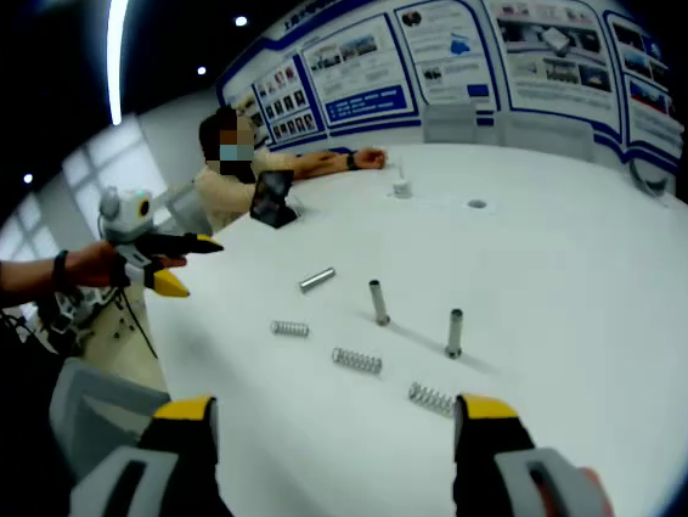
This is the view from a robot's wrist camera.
Query: For this image, is the surface at column 260, row 86 less than 4 m away from the camera? True or false?
Result: true
Query: Give the depth of the surface at column 377, row 141 relative to the camera.
Result: Close to 2.46 m.
Query: Camera distance of the surface at column 436, row 78?
Result: About 1.63 m from the camera.
Query: Please report the distance between the lens and the surface at column 201, row 113.
Result: Depth: 3.55 m.
Query: Checking: how far is the surface at column 252, row 476 from my camera right now?
Result: Around 0.16 m.
Query: the surface at column 182, row 106 or the surface at column 193, row 208 nearer to camera
Result: That would be the surface at column 193, row 208.
